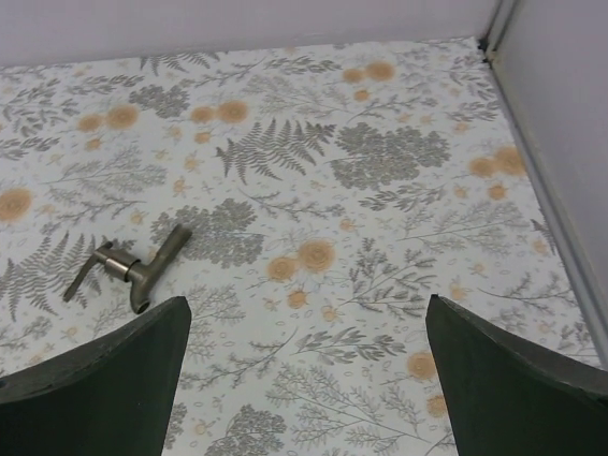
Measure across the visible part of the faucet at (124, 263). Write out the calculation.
True size: about 7.2 cm
Edge pixels: (97, 247), (155, 282)
Size in pixels = sqrt((155 - 97)^2 + (282 - 247)^2) = 68 px
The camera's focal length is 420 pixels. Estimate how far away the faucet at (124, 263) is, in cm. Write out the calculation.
Distance from the camera = focal length * true size / size in pixels = 420 * 7.2 / 68 = 44.5 cm
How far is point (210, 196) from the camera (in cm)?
50.0
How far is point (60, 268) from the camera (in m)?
0.46
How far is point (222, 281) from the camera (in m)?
0.45
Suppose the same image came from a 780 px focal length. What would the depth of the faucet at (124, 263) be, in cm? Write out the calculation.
Distance from the camera = focal length * true size / size in pixels = 780 * 7.2 / 68 = 82.6 cm
